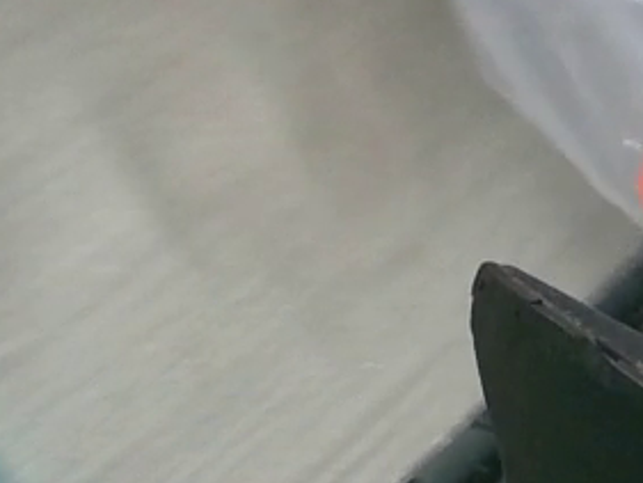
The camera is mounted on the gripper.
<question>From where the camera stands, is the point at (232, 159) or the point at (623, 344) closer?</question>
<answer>The point at (623, 344)</answer>
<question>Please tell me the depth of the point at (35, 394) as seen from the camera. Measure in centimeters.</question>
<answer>Roughly 35.9 cm</answer>
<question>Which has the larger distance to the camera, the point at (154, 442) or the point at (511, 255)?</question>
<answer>The point at (511, 255)</answer>
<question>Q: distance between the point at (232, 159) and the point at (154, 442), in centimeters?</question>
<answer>Roughly 12.7 cm</answer>
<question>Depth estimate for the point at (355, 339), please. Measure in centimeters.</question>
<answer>Roughly 43.6 cm</answer>
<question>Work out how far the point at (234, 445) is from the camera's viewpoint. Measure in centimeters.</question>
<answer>Roughly 40.7 cm</answer>
